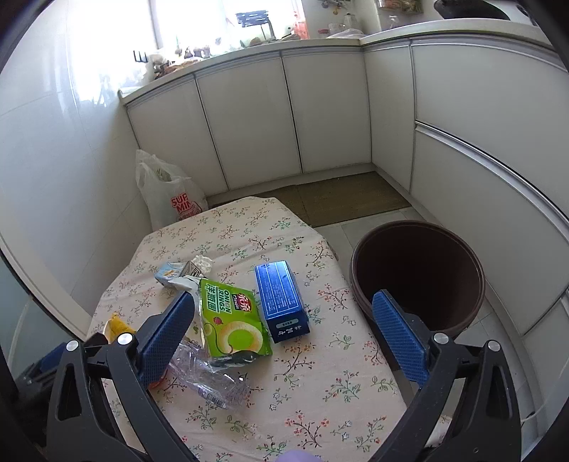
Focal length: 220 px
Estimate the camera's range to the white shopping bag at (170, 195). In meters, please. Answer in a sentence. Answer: The camera is separated from the white shopping bag at (170, 195) by 0.889 meters.
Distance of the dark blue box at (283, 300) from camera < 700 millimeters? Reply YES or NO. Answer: YES.
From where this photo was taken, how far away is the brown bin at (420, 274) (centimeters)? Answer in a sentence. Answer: The estimated depth of the brown bin at (420, 274) from the camera is 45.1 centimeters.
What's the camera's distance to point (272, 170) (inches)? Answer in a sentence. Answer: The distance between the lens and point (272, 170) is 43.6 inches.
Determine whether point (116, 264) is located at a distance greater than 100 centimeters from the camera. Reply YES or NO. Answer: NO.
